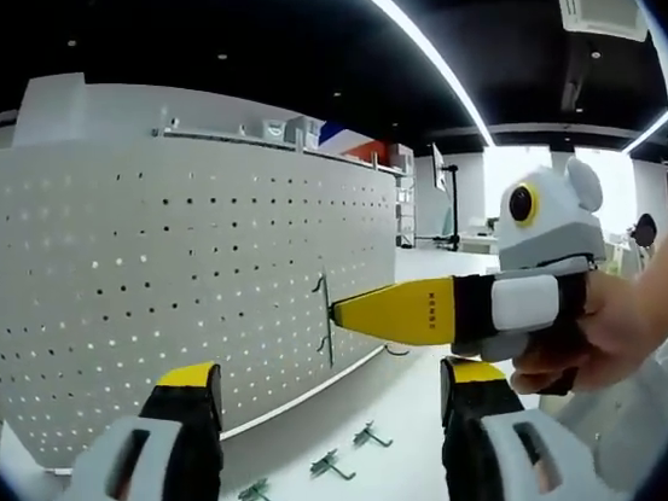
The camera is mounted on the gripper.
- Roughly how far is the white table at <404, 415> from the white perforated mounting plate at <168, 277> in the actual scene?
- Around 0.36 metres, point to point.
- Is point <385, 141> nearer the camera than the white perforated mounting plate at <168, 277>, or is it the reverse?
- The nearer one is the white perforated mounting plate at <168, 277>.
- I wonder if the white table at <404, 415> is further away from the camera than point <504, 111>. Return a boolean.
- False
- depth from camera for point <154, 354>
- 0.20 metres from the camera.
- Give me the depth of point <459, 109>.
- Depth: 3.49 metres.
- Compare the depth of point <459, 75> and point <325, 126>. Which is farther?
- Point <325, 126>, I'd say.
